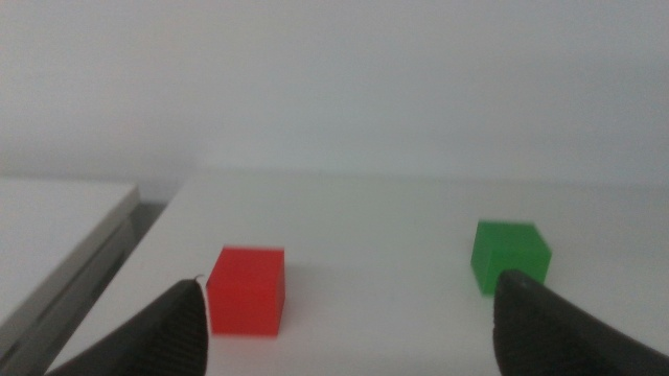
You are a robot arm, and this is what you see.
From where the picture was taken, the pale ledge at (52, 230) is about 493 mm away.
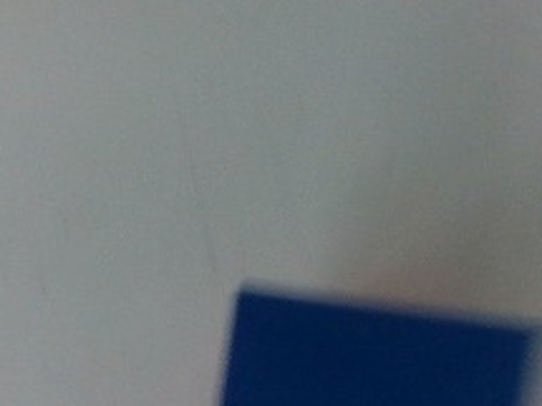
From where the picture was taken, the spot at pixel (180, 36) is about 327 mm away.
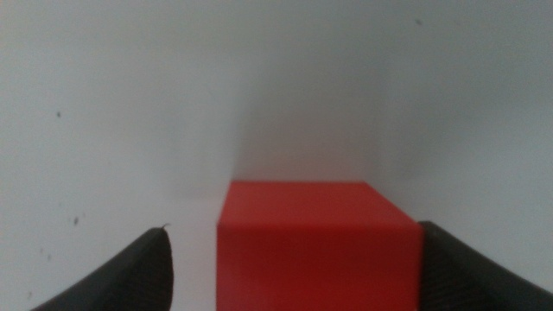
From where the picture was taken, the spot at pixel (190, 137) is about 148 mm away.
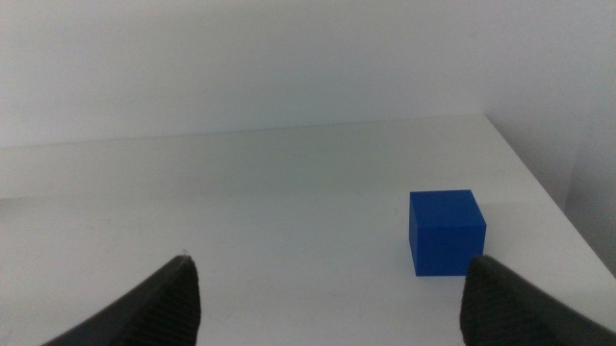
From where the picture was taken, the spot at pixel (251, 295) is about 350 mm away.
